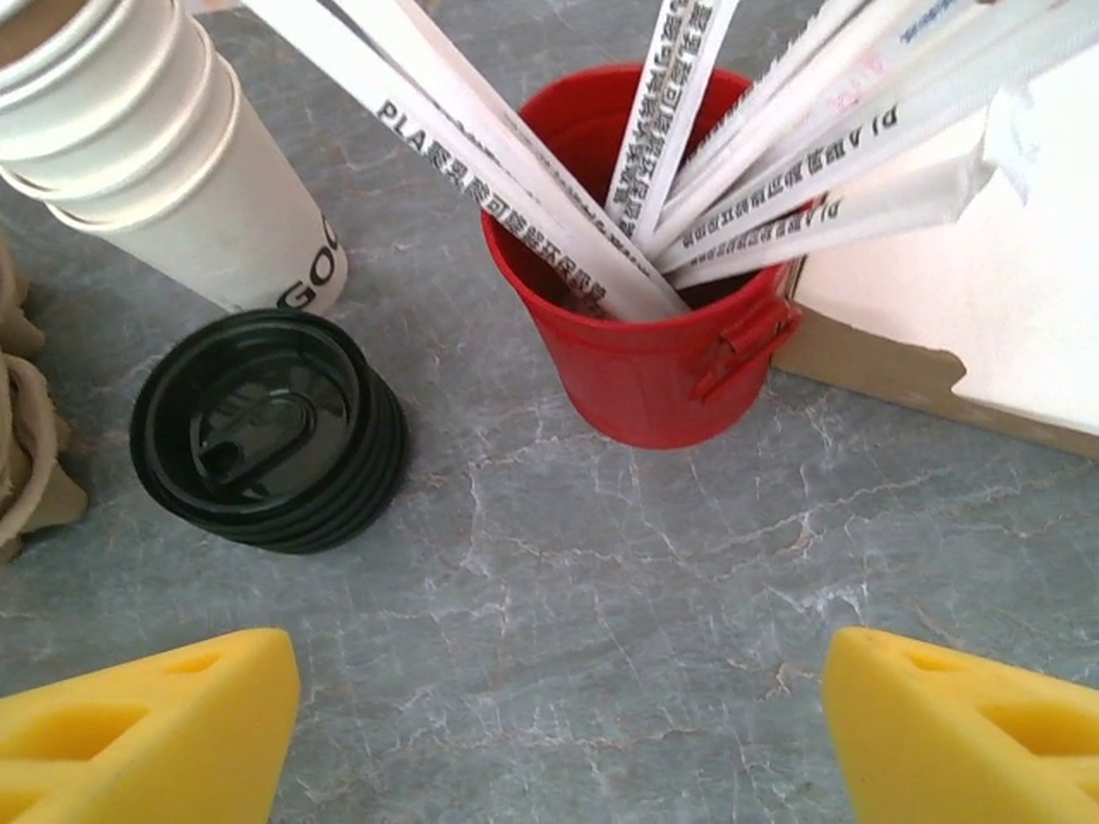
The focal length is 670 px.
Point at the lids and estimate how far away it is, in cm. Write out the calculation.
Location: (267, 431)
Opposite edges: (221, 536), (328, 321)
Apparent span = sqrt((328 - 221)^2 + (536 - 321)^2) = 240 px
Real span ≈ 9.0 cm
Depth = focal length * real span / apparent span = 670 * 9.0 / 240 = 25.1 cm
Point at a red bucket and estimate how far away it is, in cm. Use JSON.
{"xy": [644, 328], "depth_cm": 17.8}
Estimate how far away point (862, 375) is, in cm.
25.4
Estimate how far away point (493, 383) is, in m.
0.310
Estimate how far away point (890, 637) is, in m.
0.085
